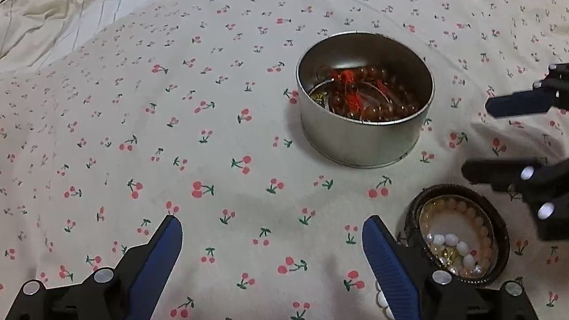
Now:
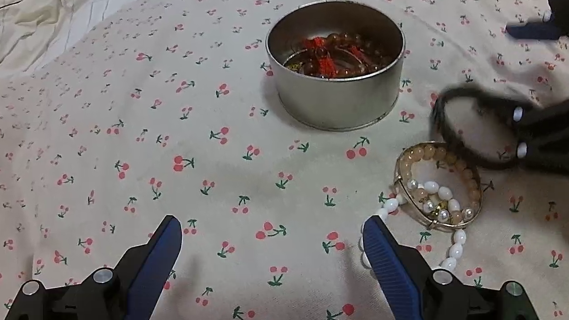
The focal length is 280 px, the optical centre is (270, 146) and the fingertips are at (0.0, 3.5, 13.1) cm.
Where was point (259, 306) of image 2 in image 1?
out of view
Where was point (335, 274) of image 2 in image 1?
[354, 310]
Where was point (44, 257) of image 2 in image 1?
[48, 270]
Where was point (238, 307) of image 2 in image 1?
out of view
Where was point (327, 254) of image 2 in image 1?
[348, 292]
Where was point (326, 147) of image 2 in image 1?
[349, 185]
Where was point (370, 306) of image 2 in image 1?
out of view
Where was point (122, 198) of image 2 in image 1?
[135, 218]
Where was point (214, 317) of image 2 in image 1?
out of view
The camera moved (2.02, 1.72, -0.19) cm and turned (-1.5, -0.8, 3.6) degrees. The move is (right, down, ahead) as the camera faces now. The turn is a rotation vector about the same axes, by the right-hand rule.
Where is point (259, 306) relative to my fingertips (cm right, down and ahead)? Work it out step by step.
In image 1: out of view, so can't triangulate
Depth by eye: about 13.8 cm
Right of the camera: about -0.6 cm
Down from the camera: about 9.0 cm
From the fingertips = (right, down, depth) - fingertips = (-0.6, 9.0, 13.8) - (0.0, 3.5, 13.1) = (-0.6, 5.5, 0.7) cm
Would closing now pinch that exact spot? no
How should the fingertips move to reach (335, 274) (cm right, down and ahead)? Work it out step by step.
In image 1: (354, 310)
Lens distortion: too large to triangulate
Depth by eye: about 13.8 cm
Right of the camera: about 3.5 cm
Down from the camera: about 7.0 cm
From the fingertips = (right, down, depth) - fingertips = (3.5, 7.0, 13.8) - (0.0, 3.5, 13.1) = (3.5, 3.5, 0.7) cm
Would closing now pinch that exact spot? no
